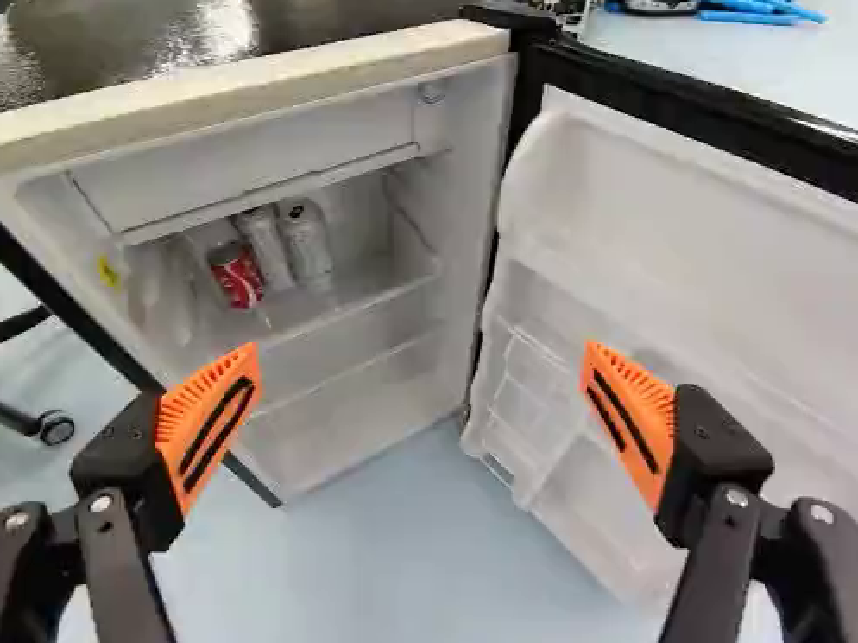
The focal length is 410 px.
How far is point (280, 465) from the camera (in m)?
0.831
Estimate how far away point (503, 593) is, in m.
0.716
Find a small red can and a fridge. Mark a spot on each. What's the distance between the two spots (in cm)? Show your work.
Small red can: pixel (233, 267), depth ≈ 58.9 cm
Fridge: pixel (751, 246), depth ≈ 29.8 cm
Offset across the image ≈ 51.1 cm
Depth offset = 58.9 - 29.8 = 29.1 cm
Distance = √(offset across the image² + depth offset²) = √(51.1² + 29.1²) = 58.8 cm
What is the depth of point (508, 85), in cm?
39.7
